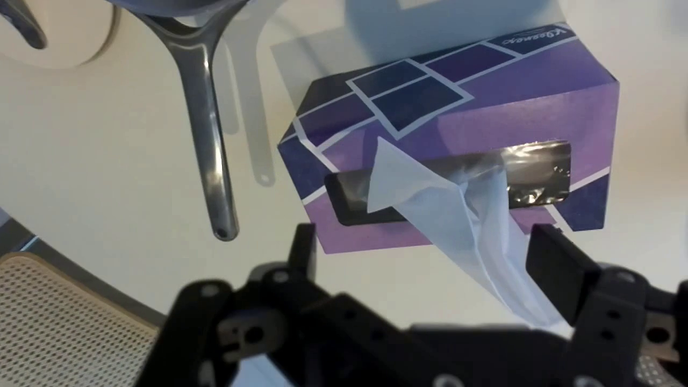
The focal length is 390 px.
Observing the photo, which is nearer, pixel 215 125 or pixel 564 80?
pixel 564 80

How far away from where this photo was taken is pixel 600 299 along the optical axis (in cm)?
9.8

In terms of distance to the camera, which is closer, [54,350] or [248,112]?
[248,112]

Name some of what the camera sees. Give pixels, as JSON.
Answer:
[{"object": "tissue", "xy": [451, 215]}]

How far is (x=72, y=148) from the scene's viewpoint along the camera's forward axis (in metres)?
0.499

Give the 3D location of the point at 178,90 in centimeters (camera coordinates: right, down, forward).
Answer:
(-18.0, -11.1, 42.2)

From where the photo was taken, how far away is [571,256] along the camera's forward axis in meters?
0.131

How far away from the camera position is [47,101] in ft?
1.509

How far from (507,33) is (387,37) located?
0.333 ft

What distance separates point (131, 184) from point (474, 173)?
445mm

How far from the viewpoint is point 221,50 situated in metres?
0.387

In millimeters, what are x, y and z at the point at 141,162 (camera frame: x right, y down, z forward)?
(-259, -40, 496)

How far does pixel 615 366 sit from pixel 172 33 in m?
0.291

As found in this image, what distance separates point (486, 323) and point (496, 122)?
42.4 centimetres

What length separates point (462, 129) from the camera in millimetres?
268

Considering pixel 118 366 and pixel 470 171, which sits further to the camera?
pixel 118 366

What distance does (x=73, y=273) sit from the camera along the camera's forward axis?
99.3 cm

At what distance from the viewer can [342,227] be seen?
0.341 metres
